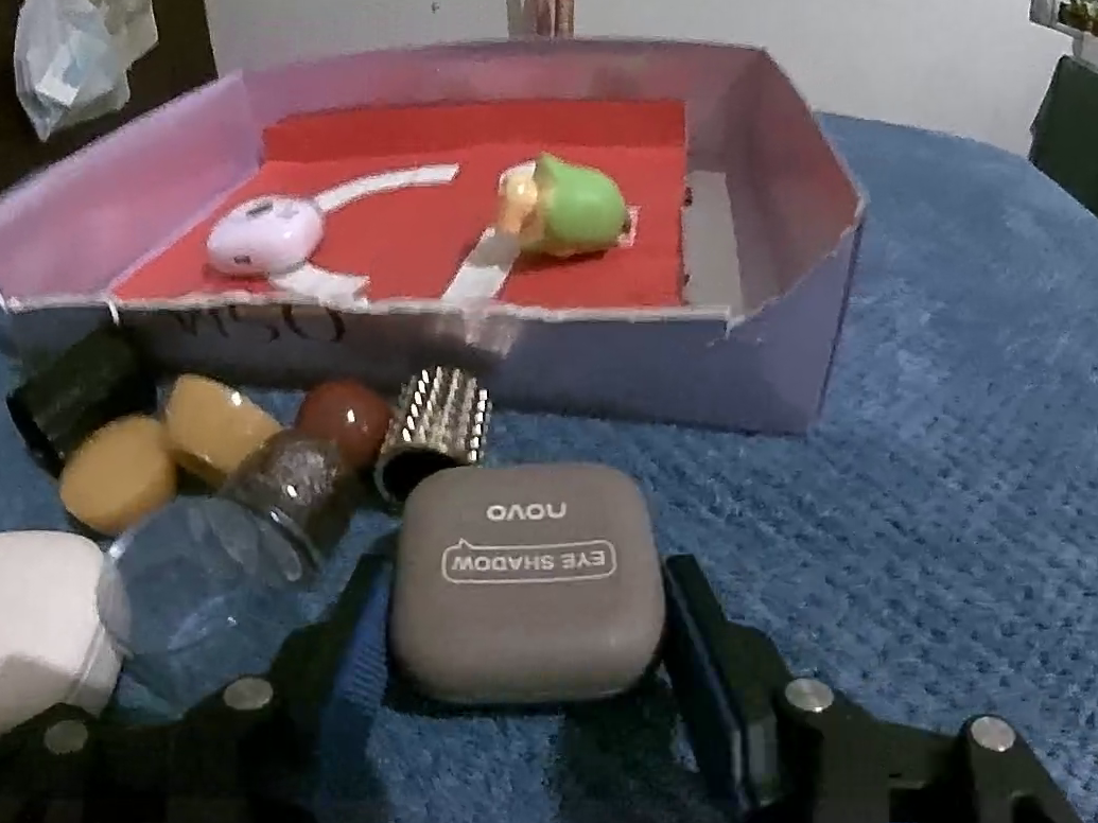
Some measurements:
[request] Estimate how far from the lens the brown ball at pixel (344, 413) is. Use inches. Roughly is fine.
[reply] The brown ball at pixel (344, 413) sits about 6 in away.
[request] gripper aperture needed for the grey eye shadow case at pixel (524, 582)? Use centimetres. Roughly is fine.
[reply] Maybe 4 cm.
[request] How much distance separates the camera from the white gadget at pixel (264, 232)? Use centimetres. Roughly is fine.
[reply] 25 cm, roughly.
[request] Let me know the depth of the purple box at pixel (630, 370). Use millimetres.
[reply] 164 mm from the camera.
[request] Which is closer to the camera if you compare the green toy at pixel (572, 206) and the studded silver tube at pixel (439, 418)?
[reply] Looks like the studded silver tube.
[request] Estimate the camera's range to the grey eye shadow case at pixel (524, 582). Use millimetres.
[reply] It's 92 mm away.
